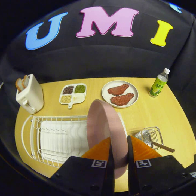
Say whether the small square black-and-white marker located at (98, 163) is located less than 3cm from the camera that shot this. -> no
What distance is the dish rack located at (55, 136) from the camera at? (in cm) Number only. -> 33.6
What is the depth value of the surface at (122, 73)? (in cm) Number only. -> 65.8
